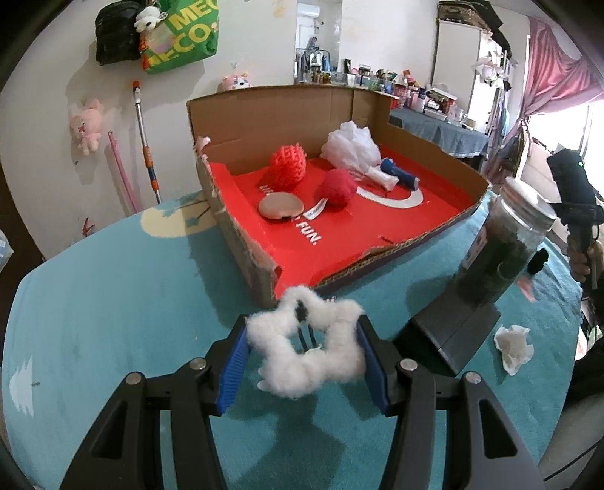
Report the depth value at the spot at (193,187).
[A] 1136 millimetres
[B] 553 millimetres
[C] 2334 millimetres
[A] 1136 millimetres
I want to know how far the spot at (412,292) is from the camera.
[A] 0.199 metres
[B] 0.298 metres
[A] 0.199 metres
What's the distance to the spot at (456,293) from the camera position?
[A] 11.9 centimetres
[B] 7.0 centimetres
[A] 11.9 centimetres
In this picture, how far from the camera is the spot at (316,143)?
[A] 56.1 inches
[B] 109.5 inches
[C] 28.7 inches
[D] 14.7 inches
[D] 14.7 inches
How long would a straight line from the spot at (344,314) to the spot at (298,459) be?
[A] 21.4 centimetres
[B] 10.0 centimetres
[B] 10.0 centimetres
